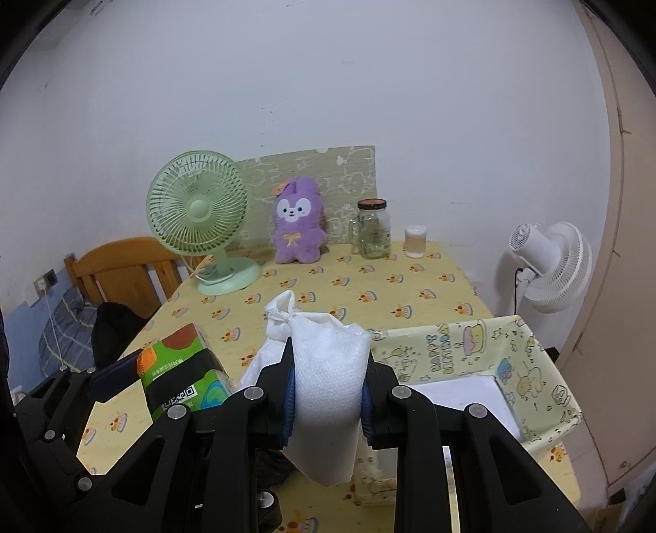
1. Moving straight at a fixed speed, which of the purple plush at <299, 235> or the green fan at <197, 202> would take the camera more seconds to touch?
The purple plush
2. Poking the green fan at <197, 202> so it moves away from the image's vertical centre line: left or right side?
Right
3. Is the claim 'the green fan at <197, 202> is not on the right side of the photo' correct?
Yes
